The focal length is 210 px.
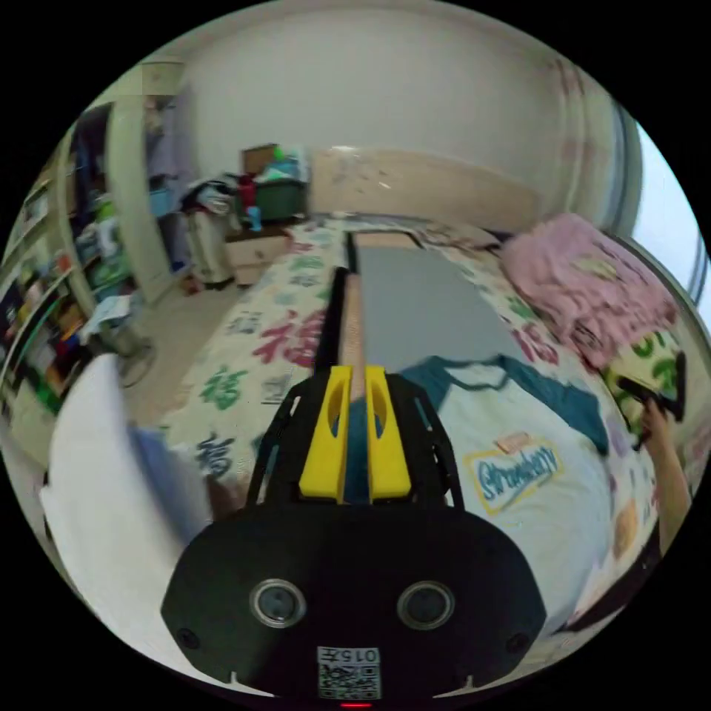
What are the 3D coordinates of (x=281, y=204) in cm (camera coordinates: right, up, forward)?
(-64.7, 135.1, 139.9)

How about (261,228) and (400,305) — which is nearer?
(400,305)

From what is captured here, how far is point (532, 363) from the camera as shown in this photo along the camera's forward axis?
1.767 feet

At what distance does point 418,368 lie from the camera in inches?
19.55

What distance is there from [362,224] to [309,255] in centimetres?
82.9

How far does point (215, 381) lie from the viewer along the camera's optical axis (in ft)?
1.569

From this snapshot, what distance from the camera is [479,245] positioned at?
51.04 inches

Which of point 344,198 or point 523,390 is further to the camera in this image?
point 344,198

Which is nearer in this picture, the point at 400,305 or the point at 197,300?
the point at 400,305

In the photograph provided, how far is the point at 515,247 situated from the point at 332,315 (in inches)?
49.25

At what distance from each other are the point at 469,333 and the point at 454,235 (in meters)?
1.166

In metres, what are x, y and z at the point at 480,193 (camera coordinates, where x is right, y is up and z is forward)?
(1.245, 1.702, 1.453)

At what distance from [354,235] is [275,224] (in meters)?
0.765

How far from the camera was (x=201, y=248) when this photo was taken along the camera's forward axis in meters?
1.551

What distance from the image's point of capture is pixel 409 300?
0.727m

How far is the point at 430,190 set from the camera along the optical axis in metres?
1.520

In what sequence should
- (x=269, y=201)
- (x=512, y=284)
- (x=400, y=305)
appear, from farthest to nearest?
(x=269, y=201), (x=512, y=284), (x=400, y=305)

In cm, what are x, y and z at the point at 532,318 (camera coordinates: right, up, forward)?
(79.7, 19.8, 73.0)

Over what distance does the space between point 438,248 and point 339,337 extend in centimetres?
114.7

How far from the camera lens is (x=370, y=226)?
4.980 feet

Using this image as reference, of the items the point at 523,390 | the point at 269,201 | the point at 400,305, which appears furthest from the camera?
the point at 269,201

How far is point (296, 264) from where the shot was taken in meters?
0.974

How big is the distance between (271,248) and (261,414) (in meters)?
1.479
